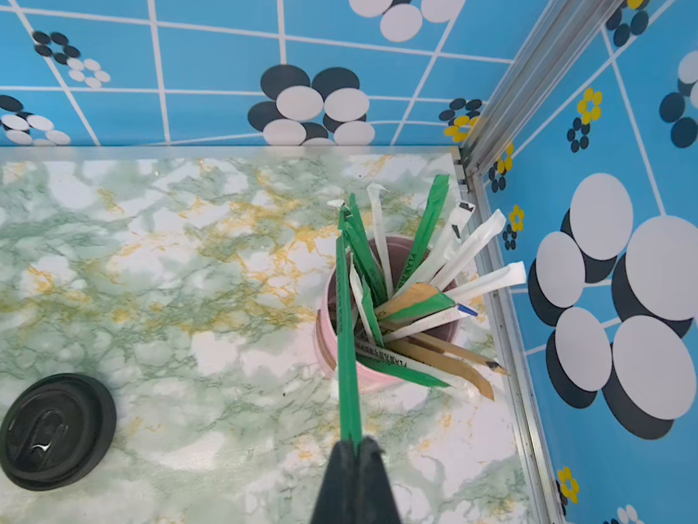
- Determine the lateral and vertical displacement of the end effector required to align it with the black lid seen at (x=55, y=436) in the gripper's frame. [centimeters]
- Left by 25.3 cm, down by 22.7 cm.
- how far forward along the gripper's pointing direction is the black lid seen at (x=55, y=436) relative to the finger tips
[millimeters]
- 185 mm.
